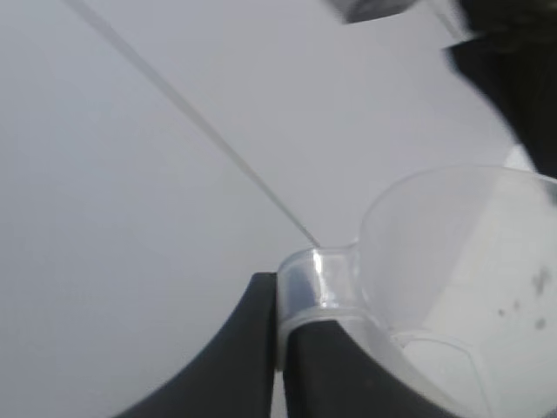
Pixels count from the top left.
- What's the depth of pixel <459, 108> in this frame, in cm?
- Close to 66.7cm.
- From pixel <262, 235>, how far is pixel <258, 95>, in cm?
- It comes to 14.8cm.
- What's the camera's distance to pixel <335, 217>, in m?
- Depth: 0.478m.
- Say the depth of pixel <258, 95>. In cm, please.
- That's 46.4cm.
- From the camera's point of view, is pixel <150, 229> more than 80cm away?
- No.
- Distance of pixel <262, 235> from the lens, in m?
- That's 0.420m.
